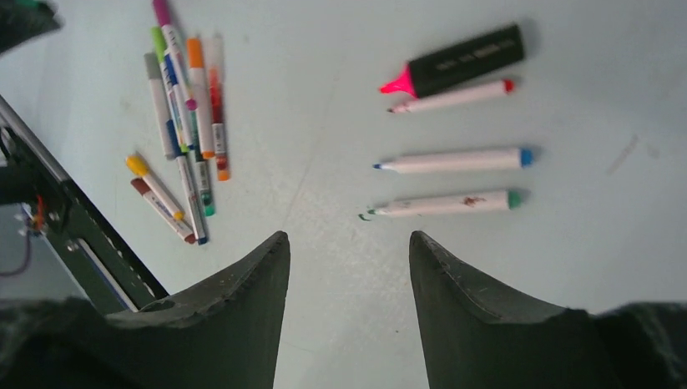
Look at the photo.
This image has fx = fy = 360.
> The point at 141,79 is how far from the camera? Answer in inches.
I'd estimate 16.9 in.
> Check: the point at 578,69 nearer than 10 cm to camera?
No
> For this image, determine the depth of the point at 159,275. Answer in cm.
Roughly 45.9 cm from the viewpoint.
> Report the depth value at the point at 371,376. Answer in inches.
It's roughly 12.4 in from the lens.
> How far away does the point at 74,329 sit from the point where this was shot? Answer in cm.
The point at 74,329 sits about 4.0 cm away.
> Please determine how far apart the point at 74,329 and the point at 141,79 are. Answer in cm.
Close to 46.9 cm.
